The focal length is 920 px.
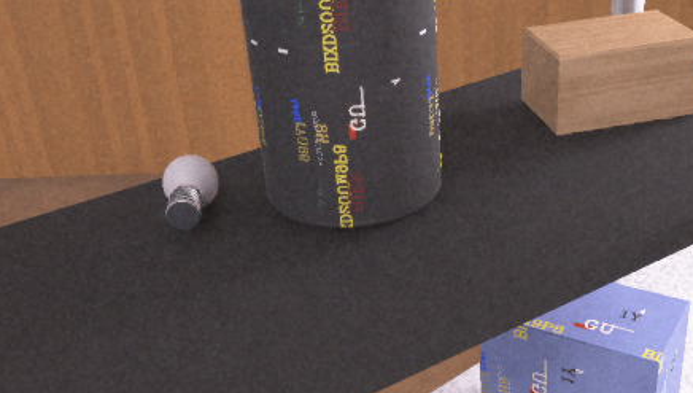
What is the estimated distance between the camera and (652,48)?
1.359 ft

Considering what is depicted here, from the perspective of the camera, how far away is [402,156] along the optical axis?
34.9 centimetres

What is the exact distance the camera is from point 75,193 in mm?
2532

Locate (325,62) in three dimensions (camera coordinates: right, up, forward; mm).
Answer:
(-7, 47, 326)

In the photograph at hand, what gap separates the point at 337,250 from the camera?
35.3cm

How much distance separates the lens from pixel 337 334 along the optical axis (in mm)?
306

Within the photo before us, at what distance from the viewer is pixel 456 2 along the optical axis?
2.298m

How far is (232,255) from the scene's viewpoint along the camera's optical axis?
1.170 feet

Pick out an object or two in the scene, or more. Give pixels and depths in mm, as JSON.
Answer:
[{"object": "block", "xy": [611, 70], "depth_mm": 415}, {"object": "jar", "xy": [339, 24], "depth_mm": 319}, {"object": "bulb", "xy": [188, 190], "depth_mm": 369}]

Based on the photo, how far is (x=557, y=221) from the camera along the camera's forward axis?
14.12 inches
